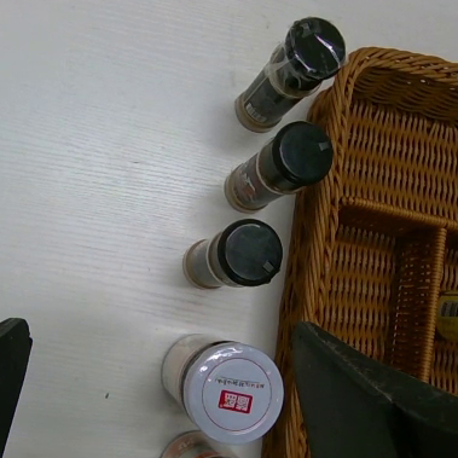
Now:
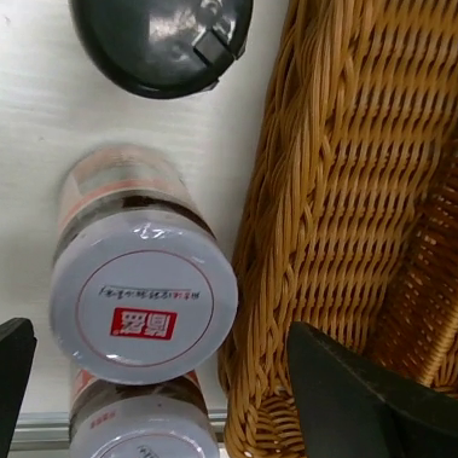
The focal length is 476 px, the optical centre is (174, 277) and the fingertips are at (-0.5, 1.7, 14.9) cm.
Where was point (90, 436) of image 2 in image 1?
out of view
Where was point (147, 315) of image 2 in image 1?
[237, 396]
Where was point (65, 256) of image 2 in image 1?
[192, 369]
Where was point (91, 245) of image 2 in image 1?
[207, 360]
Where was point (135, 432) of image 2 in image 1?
out of view
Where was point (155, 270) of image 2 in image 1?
[240, 368]
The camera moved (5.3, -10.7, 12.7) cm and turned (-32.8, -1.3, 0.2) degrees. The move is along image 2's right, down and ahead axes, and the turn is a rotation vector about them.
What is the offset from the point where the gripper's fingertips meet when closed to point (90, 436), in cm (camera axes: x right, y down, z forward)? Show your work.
Same point in image 1: out of view, so can't triangulate
Depth ≈ 17.8 cm
Right of the camera = (x − centre x) × depth ÷ focal length = (90 − 174) × 17.8 ÷ 476 = -3.1 cm
Down from the camera = (y − centre y) × depth ÷ focal length = (436 − 277) × 17.8 ÷ 476 = 5.9 cm
From the fingertips = (right, down, depth) − fingertips = (-3.1, 5.9, 17.8) − (-0.5, 1.7, 14.9) = (-2.6, 4.2, 2.9) cm
Between the fingers? no
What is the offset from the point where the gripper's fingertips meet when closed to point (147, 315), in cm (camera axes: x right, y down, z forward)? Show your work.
Same point in image 1: (237, 396)
Lens distortion: small
Without the rotation = (237, 396) rotated by (32.8, 1.3, -0.2) degrees = (250, 115)
Shift in y = 115 − 315 = -200 px
Pixels from centre = 115 − 277 = -162 px
Depth = (focal length × move down − pixels from centre × move ahead) ÷ shift = (476 × (-10.7) − (-162) × 12.7) ÷ (-200) = (-5093.2 − (-2057.4)) ÷ (-200) = -3035.8 ÷ (-200) = 15.2 cm
Right of the camera = (x − centre x) × depth ÷ focal length = (147 − 174) × 15.2 ÷ 476 = -0.9 cm
Down from the camera = (y − centre y) × depth ÷ focal length = (315 − 277) × 15.2 ÷ 476 = 1.2 cm
From the fingertips = (right, down, depth) − fingertips = (-0.9, 1.2, 15.2) − (-0.5, 1.7, 14.9) = (-0.4, -0.5, 0.3) cm
Between the fingers? maybe
